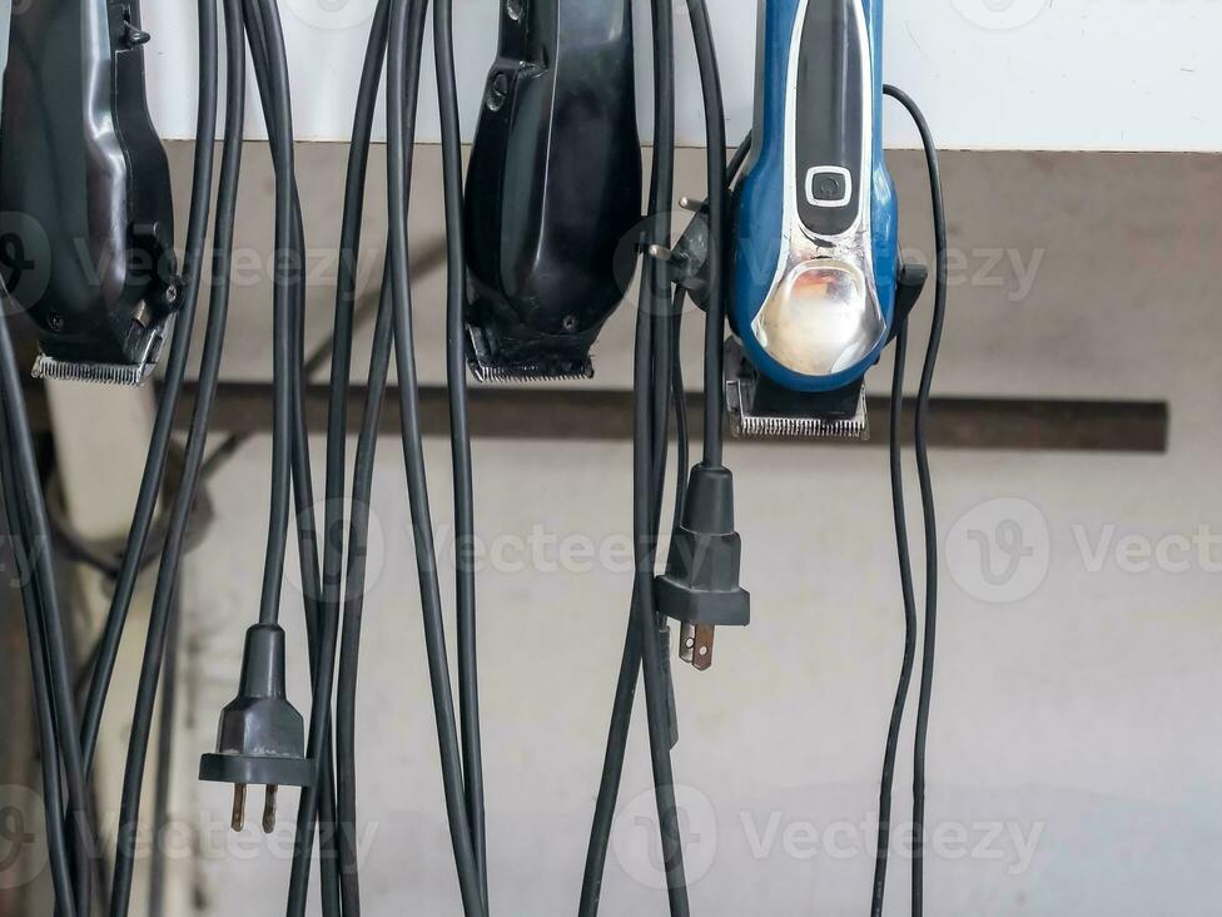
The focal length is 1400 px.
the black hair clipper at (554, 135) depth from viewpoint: 17.8 inches.
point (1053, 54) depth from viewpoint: 19.0 inches.
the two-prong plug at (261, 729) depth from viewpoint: 17.6 inches.
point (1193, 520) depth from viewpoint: 26.9 inches.
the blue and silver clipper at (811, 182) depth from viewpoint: 16.9 inches.
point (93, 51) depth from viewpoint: 17.7 inches.
